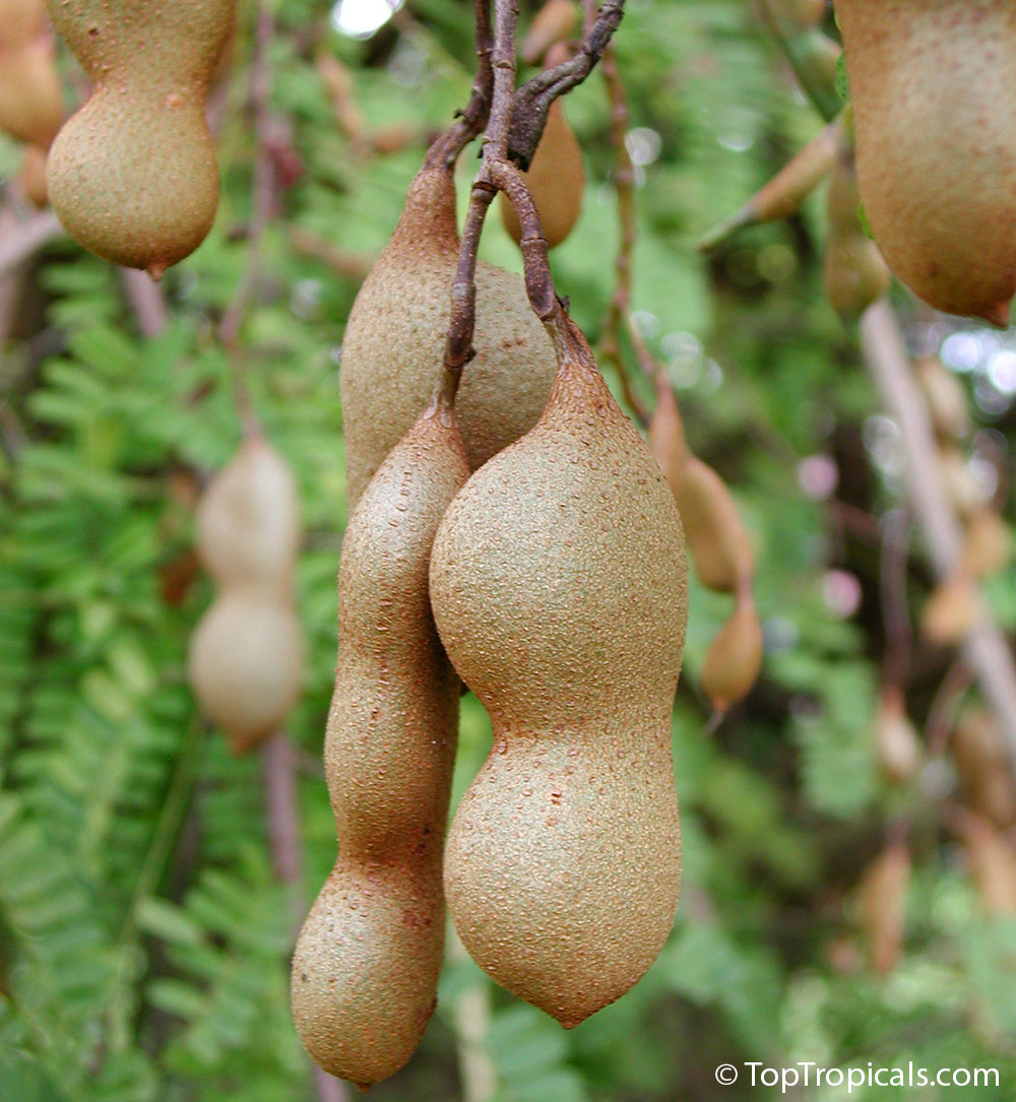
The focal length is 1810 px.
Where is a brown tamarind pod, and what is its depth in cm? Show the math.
Pixel: (569, 702)
Opposite edges: (569, 322), (569, 1027)
Apparent size = 1027 - 322 = 705 px
Real size ≈ 7.7 cm
Distance from the camera = focal length × real size / apparent size = 1810 × 7.7 / 705 = 19.8 cm
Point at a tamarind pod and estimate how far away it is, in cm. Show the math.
Pixel: (385, 775)
Opposite edges: (363, 1084), (429, 411)
Apparent size = √((429 - 363)² + (1084 - 411)²) = 676 px
Real size ≈ 7.9 cm
Distance from the camera = focal length × real size / apparent size = 1810 × 7.9 / 676 = 21.2 cm
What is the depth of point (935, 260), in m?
0.179
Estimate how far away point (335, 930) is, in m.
0.214
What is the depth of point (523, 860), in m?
0.190
